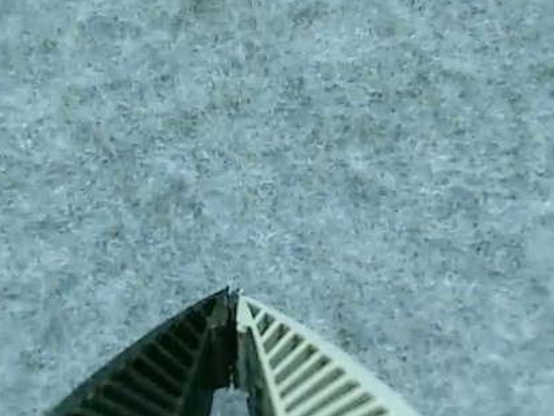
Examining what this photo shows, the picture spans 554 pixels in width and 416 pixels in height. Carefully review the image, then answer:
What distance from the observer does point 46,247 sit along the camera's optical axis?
0.135 metres

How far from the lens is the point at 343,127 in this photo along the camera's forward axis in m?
0.137

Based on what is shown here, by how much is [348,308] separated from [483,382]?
1.29 inches

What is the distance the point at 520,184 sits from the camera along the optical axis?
0.136 metres

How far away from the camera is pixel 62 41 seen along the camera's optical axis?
0.459 feet

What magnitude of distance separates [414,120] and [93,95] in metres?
0.073

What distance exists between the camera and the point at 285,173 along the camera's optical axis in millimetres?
136

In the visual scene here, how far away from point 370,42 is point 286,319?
0.066m

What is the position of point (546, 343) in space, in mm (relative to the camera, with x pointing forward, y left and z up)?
(132, -58, -29)

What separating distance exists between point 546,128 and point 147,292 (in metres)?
0.096

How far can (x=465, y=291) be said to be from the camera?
133mm

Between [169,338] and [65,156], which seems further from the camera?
[65,156]

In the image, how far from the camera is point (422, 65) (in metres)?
0.139

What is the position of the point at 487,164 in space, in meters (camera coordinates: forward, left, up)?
(0.136, -0.047, 0.010)

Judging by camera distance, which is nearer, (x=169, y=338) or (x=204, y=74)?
(x=169, y=338)

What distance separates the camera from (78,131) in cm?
13.8

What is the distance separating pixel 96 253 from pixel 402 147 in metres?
0.072

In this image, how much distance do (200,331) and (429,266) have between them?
52 mm

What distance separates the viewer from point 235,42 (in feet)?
0.458

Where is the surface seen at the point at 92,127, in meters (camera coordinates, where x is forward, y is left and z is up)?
(0.138, 0.042, 0.018)

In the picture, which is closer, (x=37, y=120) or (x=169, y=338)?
(x=169, y=338)
